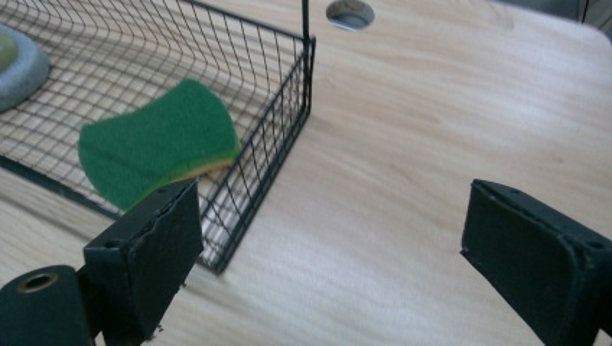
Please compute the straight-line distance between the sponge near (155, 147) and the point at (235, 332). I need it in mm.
144
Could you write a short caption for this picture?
A green sponge in a black wire basket on a wooden tabletop.
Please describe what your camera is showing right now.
A green and yellow sponge sits in a black wire basket on a light wooden table, with my dark gripper fingers in the foreground.
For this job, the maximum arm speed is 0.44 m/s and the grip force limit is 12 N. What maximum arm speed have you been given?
0.44 m/s
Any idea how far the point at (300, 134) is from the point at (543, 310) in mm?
200
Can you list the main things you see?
Wire basket, sponge, wooden table, gripper fingers
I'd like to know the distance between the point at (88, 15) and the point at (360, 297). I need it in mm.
358
